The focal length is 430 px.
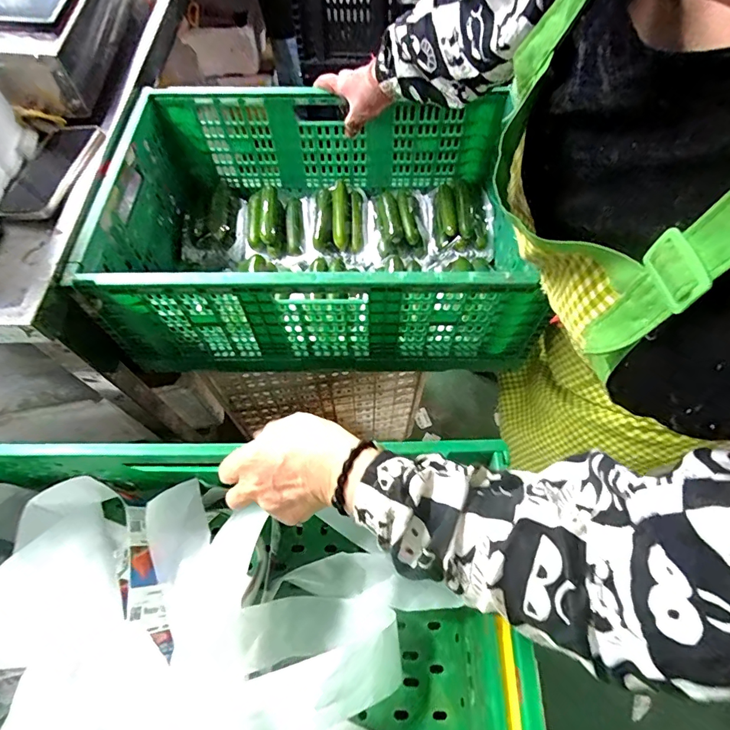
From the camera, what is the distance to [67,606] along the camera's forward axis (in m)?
0.418

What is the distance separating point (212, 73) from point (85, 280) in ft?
4.485

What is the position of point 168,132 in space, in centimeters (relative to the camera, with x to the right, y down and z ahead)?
(-32.6, -38.6, 71.8)

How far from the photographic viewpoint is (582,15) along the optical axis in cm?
21.0

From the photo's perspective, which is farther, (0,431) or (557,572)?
(0,431)

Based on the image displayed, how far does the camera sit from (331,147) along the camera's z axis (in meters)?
0.748

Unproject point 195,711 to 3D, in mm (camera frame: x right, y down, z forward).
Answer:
(-163, 334, 418)

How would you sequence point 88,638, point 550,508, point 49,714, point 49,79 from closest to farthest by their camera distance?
point 550,508, point 49,714, point 88,638, point 49,79

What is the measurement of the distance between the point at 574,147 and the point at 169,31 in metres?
0.867

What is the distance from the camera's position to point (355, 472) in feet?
1.069

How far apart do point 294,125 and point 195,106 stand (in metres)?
0.157

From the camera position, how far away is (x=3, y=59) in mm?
560

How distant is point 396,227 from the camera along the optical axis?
0.741 meters

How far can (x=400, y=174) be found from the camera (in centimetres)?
80.3

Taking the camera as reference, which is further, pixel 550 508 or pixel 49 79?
pixel 49 79

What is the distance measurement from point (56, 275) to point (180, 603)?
38.9 centimetres

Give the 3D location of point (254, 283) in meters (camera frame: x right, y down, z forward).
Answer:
(-0.127, -0.094, 0.498)

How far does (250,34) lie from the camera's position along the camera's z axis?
154.6 centimetres

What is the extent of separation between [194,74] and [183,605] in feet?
4.234

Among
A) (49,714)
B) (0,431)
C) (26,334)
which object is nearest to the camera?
(49,714)

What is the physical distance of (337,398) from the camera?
0.911 m

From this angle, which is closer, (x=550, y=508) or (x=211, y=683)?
(x=550, y=508)

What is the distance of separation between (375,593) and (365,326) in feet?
1.094
